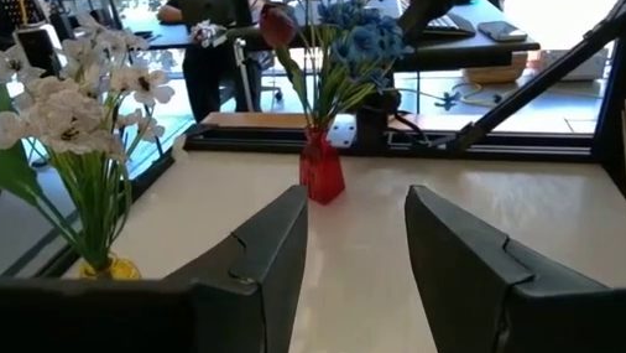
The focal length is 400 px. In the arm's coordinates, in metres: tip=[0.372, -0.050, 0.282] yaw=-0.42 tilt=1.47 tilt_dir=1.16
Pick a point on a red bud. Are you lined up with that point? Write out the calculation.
Red bud: pixel (276, 22)
Spot straight below the gripper: below the picture
Offset right in the picture ≈ -0.055 m
Offset up in the picture ≈ 0.320 m
Picture right, in the arm's axes = (cos(yaw), sin(yaw)) = (cos(-0.42), sin(-0.42)) = (0.913, -0.408)
Picture up, in the arm's axes = (-sin(yaw), cos(yaw)) = (0.408, 0.913)
Move = offset right × picture right + offset up × picture up = -0.055 × (0.913, -0.408) + 0.320 × (0.408, 0.913) = (0.080, 0.315) m
New position = tip + move = (0.372, -0.050) + (0.080, 0.315) = (0.452, 0.265) m
Length of the move = √(0.080² + 0.315²) = 0.325 m
Lined up (within 0.02 m)? 0.325 ≥ 0.02, so no
